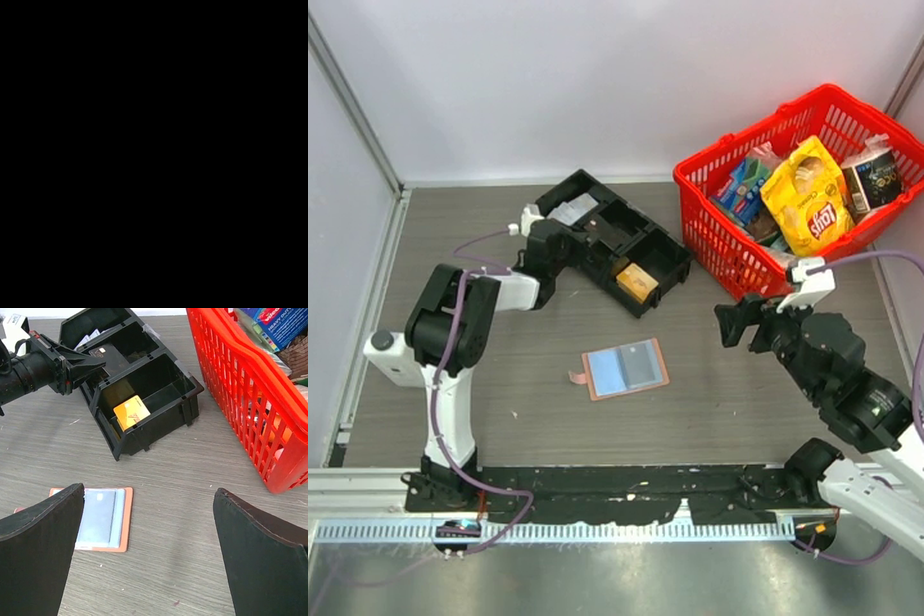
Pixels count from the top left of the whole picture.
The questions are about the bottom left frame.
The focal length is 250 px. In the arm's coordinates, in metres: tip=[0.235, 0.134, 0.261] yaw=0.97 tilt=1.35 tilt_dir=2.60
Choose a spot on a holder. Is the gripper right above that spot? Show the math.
Holder: pixel (166, 422)
Spot straight below the gripper: (191, 550)
Gap right in the image ≈ -0.024 m
Gap up in the image ≈ 0.196 m
Image right, in the arm's axes = (cos(yaw), sin(yaw)) = (cos(0.97), sin(0.97)) = (0.565, 0.825)
Image up, in the arm's axes = (-sin(yaw), cos(yaw)) = (-0.825, 0.565)
Move = gap right × image right + gap up × image up = -0.024 × (0.565, 0.825) + 0.196 × (-0.825, 0.565) = (-0.175, 0.091) m
Target = tip + move = (0.235, 0.134) + (-0.175, 0.091) = (0.060, 0.225) m
Length of the move = √((-0.175)² + 0.091²) = 0.197 m
Lined up (within 0.02 m)? 0.197 ≥ 0.02, so no
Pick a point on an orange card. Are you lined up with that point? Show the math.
Orange card: pixel (132, 411)
Spot straight below the gripper: (191, 550)
Gap right in the image ≈ -0.089 m
Gap up in the image ≈ 0.242 m
Image right, in the arm's axes = (cos(yaw), sin(yaw)) = (cos(0.97), sin(0.97)) = (0.565, 0.825)
Image up, in the arm's axes = (-sin(yaw), cos(yaw)) = (-0.825, 0.565)
Move = gap right × image right + gap up × image up = -0.089 × (0.565, 0.825) + 0.242 × (-0.825, 0.565) = (-0.250, 0.063) m
Target = tip + move = (0.235, 0.134) + (-0.250, 0.063) = (-0.015, 0.197) m
Length of the move = √((-0.250)² + 0.063²) = 0.258 m
Lined up (within 0.02 m)? 0.258 ≥ 0.02, so no
